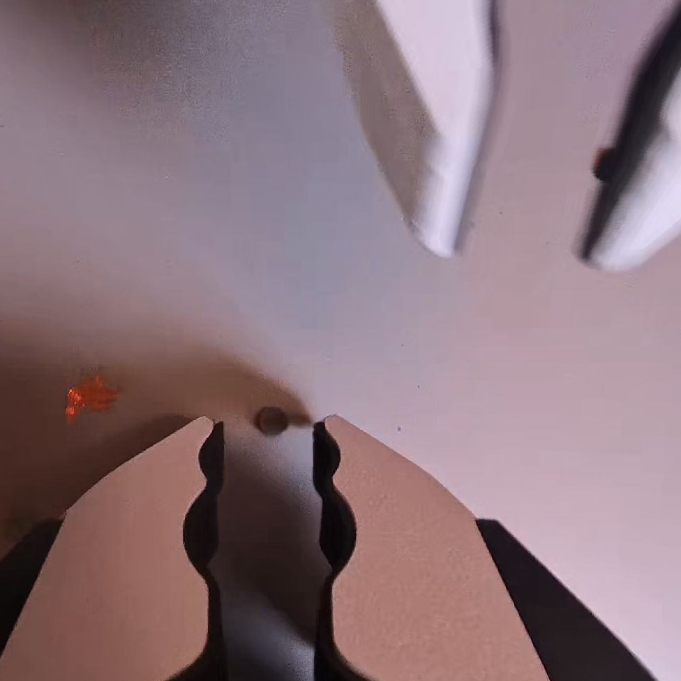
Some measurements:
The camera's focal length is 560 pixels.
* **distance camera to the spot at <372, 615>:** 7.2 centimetres
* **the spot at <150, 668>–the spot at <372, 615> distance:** 3.0 centimetres
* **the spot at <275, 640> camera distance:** 13.1 centimetres
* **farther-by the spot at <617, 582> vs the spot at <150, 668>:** 8.7 centimetres
